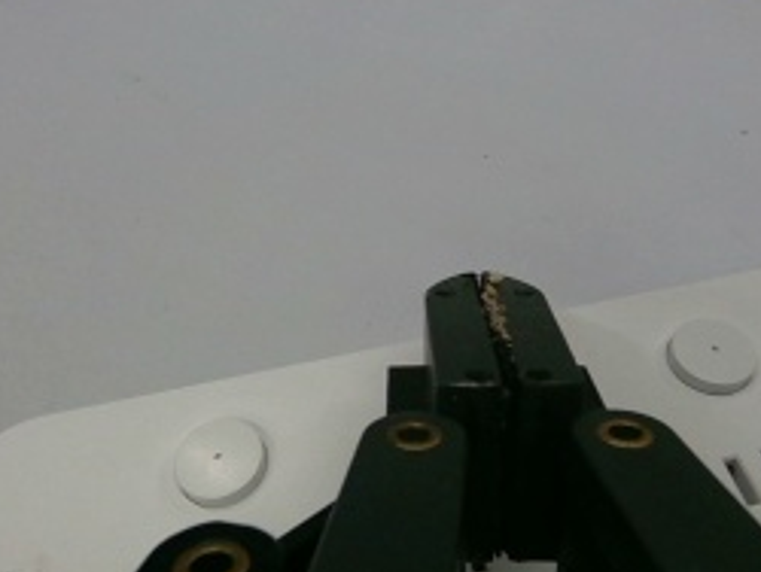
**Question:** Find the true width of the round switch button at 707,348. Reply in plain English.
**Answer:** Just about 0.6 inches.

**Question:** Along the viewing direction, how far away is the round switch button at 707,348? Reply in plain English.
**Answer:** The depth is 4.5 inches.

